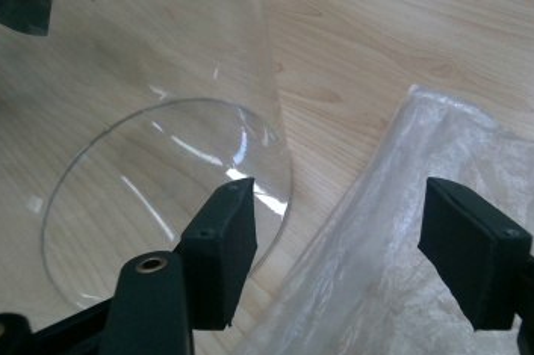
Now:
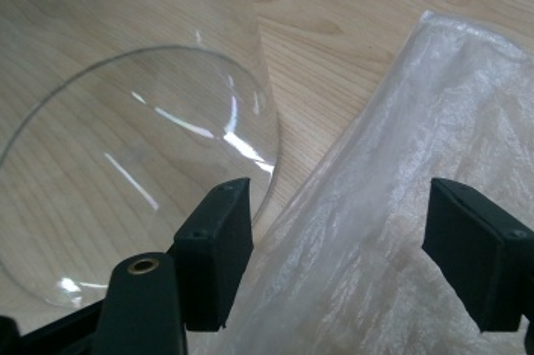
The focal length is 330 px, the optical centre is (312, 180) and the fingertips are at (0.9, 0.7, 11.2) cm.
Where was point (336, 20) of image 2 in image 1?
[336, 89]
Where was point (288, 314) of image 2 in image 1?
out of view
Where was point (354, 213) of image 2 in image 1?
[357, 265]
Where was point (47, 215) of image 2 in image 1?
[91, 243]
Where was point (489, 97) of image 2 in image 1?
[468, 162]
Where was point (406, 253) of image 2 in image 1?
[402, 299]
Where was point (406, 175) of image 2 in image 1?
[400, 231]
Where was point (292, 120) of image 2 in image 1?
[300, 179]
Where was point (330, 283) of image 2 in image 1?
[338, 328]
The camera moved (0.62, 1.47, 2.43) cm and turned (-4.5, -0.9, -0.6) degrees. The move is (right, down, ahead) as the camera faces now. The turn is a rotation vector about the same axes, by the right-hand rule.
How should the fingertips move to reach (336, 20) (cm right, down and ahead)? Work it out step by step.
In image 1: (336, 89)
Lens distortion: small
Corrected for the turn = (336, 89) rotated by (4.5, 0.9, 0.6) degrees = (343, 61)
Disparity in y = 61 - 20 = 41 px
Pixels from centre = 61 - 180 = -119 px
Depth = (focal length * move down - pixels from centre * move ahead) / disparity = (330 * 1.47 - (-119) * 2.43) / 41 = (485.1 - (-289.17)) / 41 = 774.27 / 41 = 18.9 cm
Right of the camera = (x - centre x) * depth / focal length = (336 - 312) * 18.9 / 330 = 1.4 cm
Down from the camera = (y - centre y) * depth / focal length = (20 - 180) * 18.9 / 330 = -9.2 cm
From the fingertips = (right, down, depth) - fingertips = (1.4, -9.2, 18.9) - (0.9, 0.7, 11.2) = (0.5, -9.9, 7.7) cm
Between the fingers? no
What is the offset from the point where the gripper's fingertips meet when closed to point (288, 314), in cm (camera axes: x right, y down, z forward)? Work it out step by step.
In image 1: out of view, so can't triangulate
Depth by eye: about 12.0 cm
Right of the camera = (x - centre x) * depth / focal length = (288 - 312) * 12.0 / 330 = -0.9 cm
Down from the camera = (y - centre y) * depth / focal length = (314 - 180) * 12.0 / 330 = 4.9 cm
From the fingertips = (right, down, depth) - fingertips = (-0.9, 4.9, 12.0) - (0.9, 0.7, 11.2) = (-1.8, 4.2, 0.8) cm
Between the fingers? no
